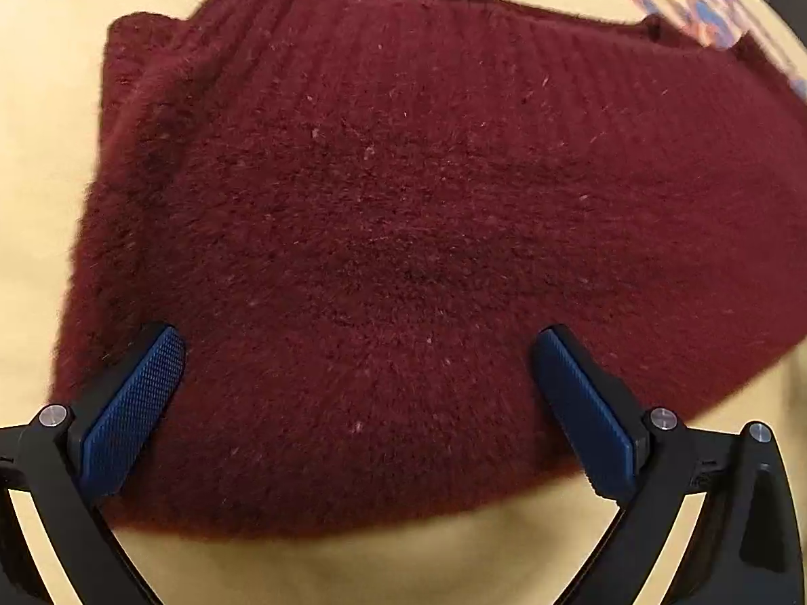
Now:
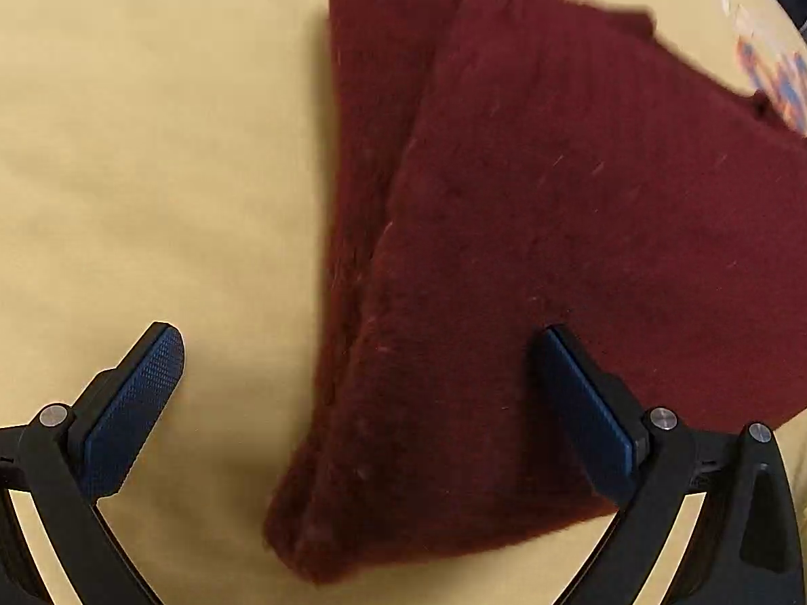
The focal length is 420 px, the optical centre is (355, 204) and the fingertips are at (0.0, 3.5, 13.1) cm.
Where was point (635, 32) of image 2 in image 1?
out of view
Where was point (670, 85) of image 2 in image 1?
[492, 33]
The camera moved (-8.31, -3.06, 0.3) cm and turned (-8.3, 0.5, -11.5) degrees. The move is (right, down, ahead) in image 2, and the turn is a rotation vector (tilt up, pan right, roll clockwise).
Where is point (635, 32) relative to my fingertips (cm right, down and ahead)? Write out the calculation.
Same point in image 1: out of view, so can't triangulate
Depth ≈ 17.1 cm
Right of the camera ≈ 14.7 cm
Down from the camera ≈ -9.1 cm
From the fingertips = (right, down, depth) - fingertips = (14.7, -9.1, 17.1) - (0.0, 3.5, 13.1) = (14.7, -12.6, 4.0) cm
Is that point where the fingertips would close? no
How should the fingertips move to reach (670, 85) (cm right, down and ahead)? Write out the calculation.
Same point in image 1: (492, 33)
Lens distortion: too large to triangulate
Depth ≈ 14.9 cm
Right of the camera ≈ 14.7 cm
Down from the camera ≈ -5.6 cm
From the fingertips = (right, down, depth) - fingertips = (14.7, -5.6, 14.9) - (0.0, 3.5, 13.1) = (14.7, -9.1, 1.8) cm
Is that point where the fingertips would close? no
